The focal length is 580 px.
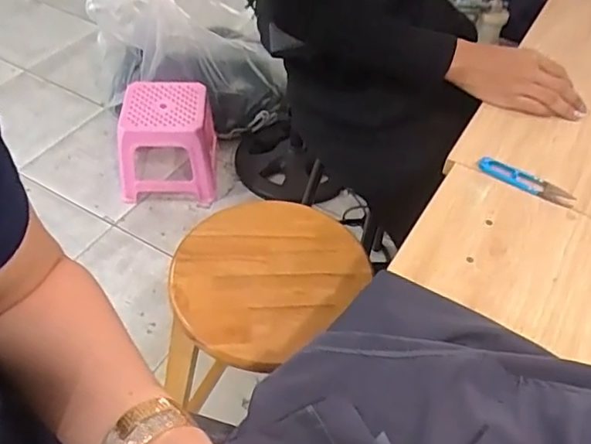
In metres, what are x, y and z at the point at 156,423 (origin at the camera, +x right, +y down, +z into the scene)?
(-0.070, 0.102, 0.293)

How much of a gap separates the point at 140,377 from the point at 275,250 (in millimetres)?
521

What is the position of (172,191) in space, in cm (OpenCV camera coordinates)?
(-35.0, -8.7, 165.0)

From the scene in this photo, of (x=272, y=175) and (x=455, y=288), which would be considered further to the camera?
(x=272, y=175)

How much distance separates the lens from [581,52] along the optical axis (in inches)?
39.33

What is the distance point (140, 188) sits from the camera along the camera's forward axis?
1648 millimetres

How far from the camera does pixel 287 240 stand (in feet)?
2.789

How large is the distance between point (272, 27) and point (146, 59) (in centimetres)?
84.2

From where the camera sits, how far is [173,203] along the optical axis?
5.428 ft

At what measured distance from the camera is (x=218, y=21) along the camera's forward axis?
1950 millimetres

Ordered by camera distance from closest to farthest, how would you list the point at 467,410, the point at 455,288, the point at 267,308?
the point at 467,410 → the point at 455,288 → the point at 267,308

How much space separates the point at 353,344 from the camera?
529 millimetres

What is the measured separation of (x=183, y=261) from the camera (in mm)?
809

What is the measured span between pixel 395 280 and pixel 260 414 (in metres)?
0.210

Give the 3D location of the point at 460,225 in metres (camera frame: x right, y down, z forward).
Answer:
(0.189, 0.004, 0.667)

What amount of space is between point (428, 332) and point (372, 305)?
0.197 ft

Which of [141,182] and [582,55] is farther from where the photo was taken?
[141,182]

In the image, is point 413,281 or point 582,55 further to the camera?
point 582,55

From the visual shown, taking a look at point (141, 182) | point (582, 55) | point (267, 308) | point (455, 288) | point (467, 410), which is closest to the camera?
point (467, 410)

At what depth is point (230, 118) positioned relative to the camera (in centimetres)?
178.4

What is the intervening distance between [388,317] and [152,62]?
1294 millimetres

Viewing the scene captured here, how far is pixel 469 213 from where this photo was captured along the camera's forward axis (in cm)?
68.1

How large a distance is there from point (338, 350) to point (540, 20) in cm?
76.8
